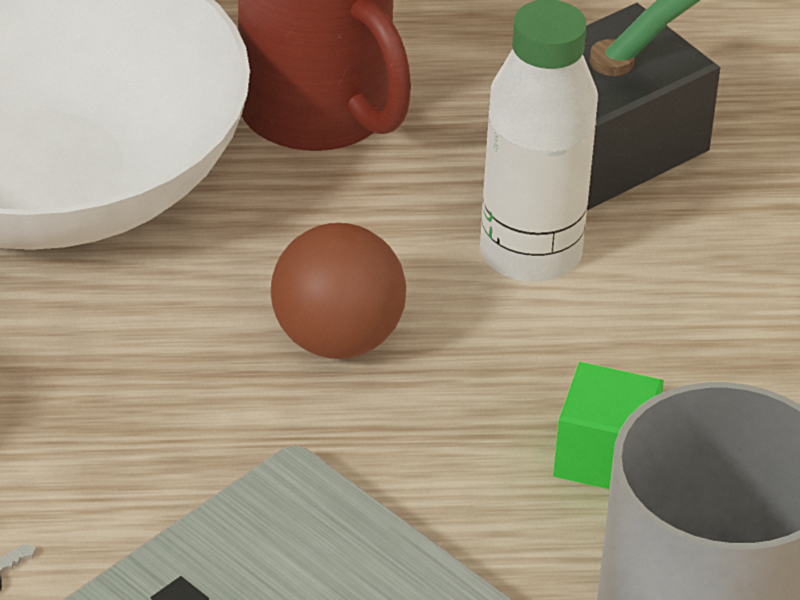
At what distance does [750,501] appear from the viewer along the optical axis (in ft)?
4.11

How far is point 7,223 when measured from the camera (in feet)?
4.34

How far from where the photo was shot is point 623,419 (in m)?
1.27

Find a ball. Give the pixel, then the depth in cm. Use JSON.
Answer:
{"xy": [338, 290], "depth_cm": 130.3}

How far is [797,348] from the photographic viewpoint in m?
1.36

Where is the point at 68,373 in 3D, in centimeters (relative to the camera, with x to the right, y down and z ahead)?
(-13.8, 3.1, 133.1)

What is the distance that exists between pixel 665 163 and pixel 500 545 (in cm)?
24.2

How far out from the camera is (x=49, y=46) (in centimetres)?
146.3

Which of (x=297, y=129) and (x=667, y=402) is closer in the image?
(x=667, y=402)

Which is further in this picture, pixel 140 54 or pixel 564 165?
pixel 140 54

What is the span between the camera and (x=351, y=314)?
4.284ft

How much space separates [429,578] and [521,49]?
22.7 centimetres

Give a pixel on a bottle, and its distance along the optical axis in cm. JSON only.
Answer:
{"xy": [539, 146], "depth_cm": 133.0}

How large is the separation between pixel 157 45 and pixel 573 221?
0.718 feet

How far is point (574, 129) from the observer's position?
1.33 metres

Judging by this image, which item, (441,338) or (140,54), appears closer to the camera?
(441,338)

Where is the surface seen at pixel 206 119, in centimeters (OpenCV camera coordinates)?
(-8.6, -8.0, 141.8)

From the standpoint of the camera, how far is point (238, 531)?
1.25m

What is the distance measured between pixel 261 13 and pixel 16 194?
0.13 metres
